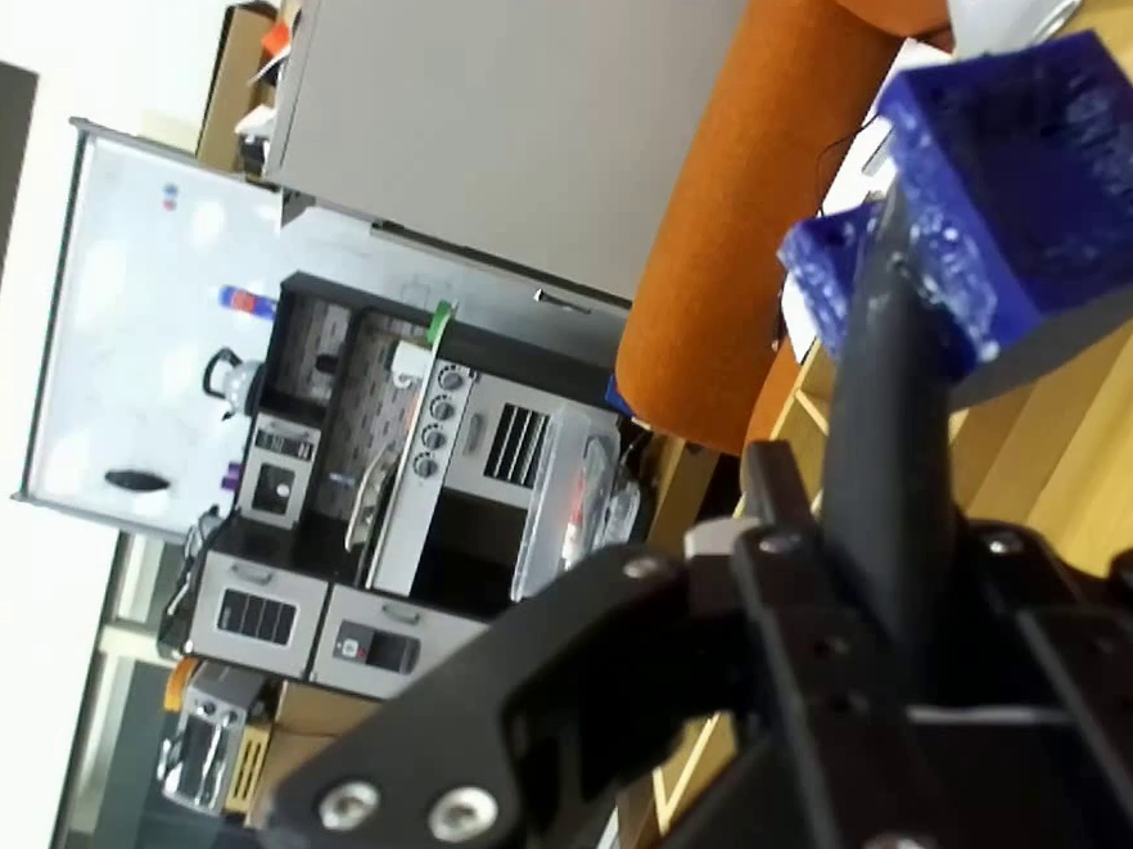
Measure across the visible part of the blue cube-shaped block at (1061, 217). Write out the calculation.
Physical size: about 4.4 cm
Edge pixels: (1003, 56), (1104, 335)
Size in the image = sqrt((1104 - 1003)^2 + (335 - 56)^2) = 297 px
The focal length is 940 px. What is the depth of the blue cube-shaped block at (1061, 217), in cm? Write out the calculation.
Distance from the camera = focal length * physical size / size in the image = 940 * 4.4 / 297 = 13.9 cm
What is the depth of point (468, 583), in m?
2.114
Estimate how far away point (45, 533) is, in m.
2.845
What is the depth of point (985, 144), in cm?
13.9
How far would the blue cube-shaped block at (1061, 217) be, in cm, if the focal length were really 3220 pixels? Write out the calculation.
Distance from the camera = focal length * physical size / size in the image = 3220 * 4.4 / 297 = 47.7 cm
